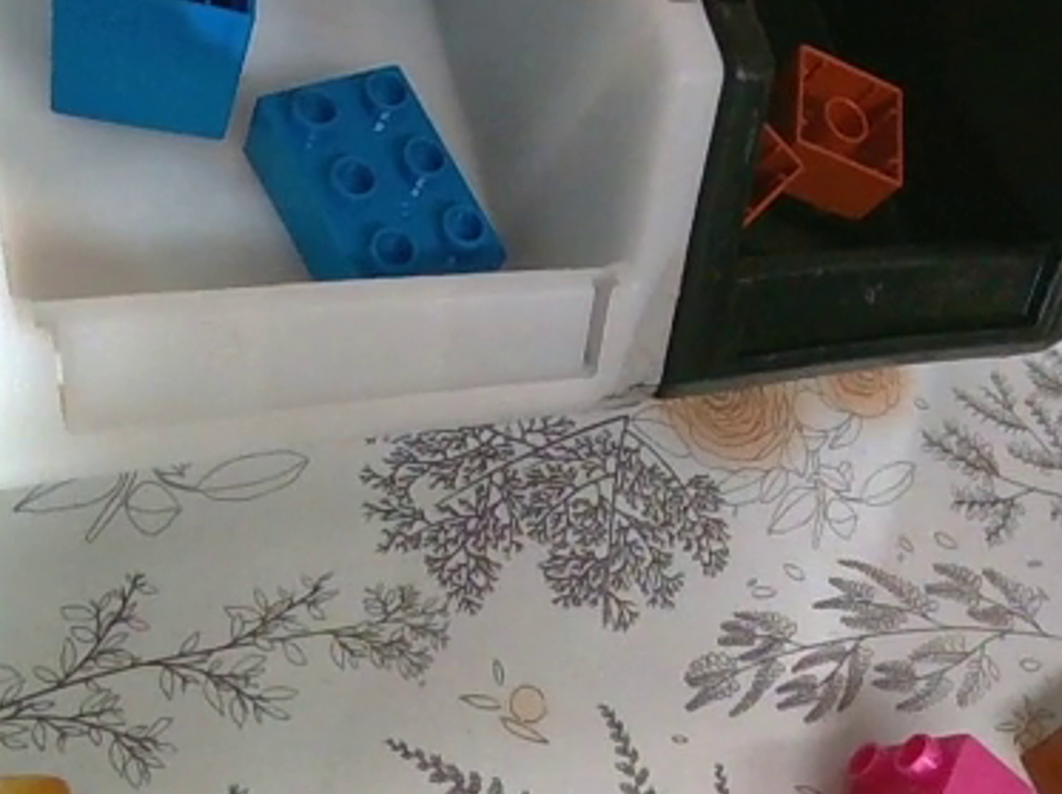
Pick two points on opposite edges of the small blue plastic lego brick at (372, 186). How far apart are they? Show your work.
Real span: about 3.5 cm
Endpoints: (291, 232), (446, 146)
Span in pixels = sqrt((446 - 291)^2 + (232 - 146)^2) = 177 px
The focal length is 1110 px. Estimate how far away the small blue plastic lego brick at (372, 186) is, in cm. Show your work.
Depth = focal length * real span / span in pixels = 1110 * 3.5 / 177 = 21.9 cm
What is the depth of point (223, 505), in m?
0.204
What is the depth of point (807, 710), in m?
0.242
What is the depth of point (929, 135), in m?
0.293
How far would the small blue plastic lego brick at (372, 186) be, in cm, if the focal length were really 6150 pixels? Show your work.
Depth = focal length * real span / span in pixels = 6150 * 3.5 / 177 = 121.6 cm
